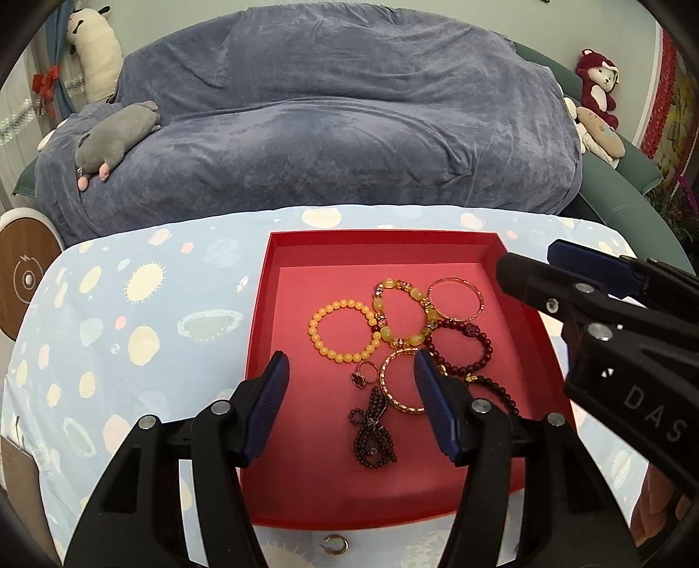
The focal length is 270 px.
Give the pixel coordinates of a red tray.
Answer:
[380,238]

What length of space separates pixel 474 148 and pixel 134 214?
3.621ft

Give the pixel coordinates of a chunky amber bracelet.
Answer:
(402,315)

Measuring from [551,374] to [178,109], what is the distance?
1444mm

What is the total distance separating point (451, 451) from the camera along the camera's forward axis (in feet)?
0.212

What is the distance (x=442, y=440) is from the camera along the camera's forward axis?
0.074m

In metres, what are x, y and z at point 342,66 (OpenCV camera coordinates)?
(-0.030, -0.845, 0.795)

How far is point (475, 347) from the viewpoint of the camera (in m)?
0.229

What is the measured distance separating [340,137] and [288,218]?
1.496 feet

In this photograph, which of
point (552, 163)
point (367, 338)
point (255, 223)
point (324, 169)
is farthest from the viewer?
point (552, 163)

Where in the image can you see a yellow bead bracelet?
[343, 330]

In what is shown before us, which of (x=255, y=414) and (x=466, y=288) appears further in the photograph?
(x=466, y=288)

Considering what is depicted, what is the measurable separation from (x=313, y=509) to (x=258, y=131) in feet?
2.753

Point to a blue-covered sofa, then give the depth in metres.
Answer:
(328,131), 0.664 metres

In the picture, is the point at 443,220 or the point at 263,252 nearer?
the point at 263,252

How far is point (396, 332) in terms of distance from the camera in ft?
0.782

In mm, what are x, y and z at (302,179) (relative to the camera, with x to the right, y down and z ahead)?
(-132, -288, 695)

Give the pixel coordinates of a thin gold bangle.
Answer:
(457, 298)

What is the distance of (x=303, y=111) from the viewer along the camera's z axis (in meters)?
0.731

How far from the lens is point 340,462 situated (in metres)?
0.168

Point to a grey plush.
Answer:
(114, 136)

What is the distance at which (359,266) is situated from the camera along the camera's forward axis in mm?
286

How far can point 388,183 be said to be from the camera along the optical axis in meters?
0.749
